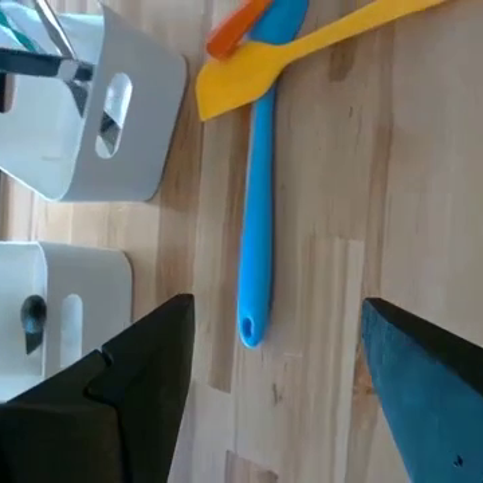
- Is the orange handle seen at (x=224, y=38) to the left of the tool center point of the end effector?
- yes
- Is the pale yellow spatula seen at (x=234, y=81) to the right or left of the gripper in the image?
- left
